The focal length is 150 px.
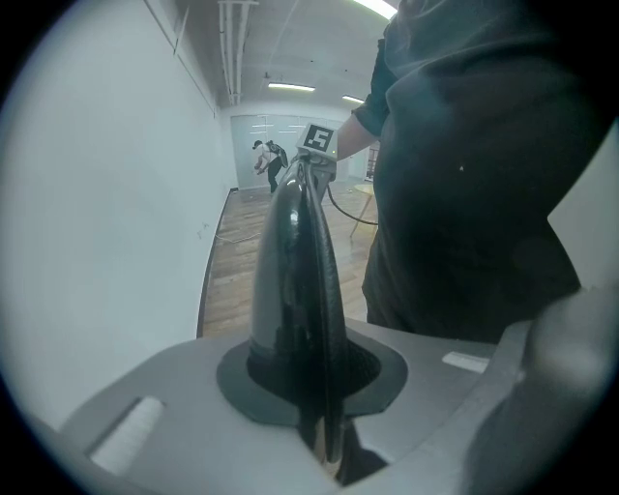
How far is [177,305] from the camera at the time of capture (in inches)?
26.17

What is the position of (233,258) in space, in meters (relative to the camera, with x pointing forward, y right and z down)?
(1.544, -0.847, 0.165)

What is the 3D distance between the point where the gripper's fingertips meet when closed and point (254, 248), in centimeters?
172.1

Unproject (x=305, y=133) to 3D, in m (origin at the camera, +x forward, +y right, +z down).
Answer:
(0.282, -0.008, -0.247)

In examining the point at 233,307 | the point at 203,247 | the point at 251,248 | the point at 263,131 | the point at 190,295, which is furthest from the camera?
the point at 263,131

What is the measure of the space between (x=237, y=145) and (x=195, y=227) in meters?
3.845

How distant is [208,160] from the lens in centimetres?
184.9

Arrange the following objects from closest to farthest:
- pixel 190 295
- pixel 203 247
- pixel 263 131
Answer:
pixel 190 295
pixel 203 247
pixel 263 131

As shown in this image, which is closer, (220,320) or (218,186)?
(220,320)

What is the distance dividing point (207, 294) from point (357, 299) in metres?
1.309

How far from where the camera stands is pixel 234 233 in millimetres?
2021

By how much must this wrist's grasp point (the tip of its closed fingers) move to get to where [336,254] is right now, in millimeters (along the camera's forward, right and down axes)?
(1519, 301, 68)

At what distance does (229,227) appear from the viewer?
217.2 cm

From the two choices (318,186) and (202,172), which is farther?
(202,172)

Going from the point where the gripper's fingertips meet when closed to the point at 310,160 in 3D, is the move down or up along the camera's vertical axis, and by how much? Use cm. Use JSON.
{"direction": "up", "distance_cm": 24.6}

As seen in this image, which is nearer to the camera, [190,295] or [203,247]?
[190,295]

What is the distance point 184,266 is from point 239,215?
1.900 meters

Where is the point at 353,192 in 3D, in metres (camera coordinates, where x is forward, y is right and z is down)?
(4.010, 1.297, -1.484)

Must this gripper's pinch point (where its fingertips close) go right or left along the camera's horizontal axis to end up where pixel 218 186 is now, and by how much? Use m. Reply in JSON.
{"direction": "left", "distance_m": 1.750}

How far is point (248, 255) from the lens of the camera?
159.8 cm

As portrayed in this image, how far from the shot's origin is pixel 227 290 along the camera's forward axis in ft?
3.879

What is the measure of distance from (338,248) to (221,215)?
2.154 meters

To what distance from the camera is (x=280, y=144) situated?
13.421 feet

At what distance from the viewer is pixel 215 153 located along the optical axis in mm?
2279

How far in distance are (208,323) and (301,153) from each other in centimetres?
125.3

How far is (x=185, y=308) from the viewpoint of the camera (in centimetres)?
73.0

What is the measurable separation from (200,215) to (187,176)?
44.7 cm
